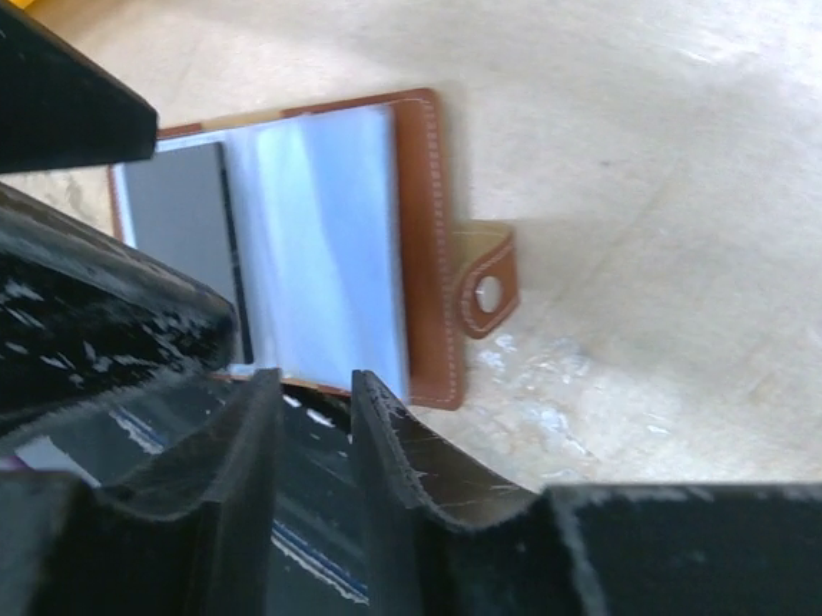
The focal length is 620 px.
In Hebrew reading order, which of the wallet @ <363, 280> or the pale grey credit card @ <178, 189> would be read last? the pale grey credit card
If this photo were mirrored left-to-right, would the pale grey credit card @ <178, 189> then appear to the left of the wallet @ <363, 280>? no
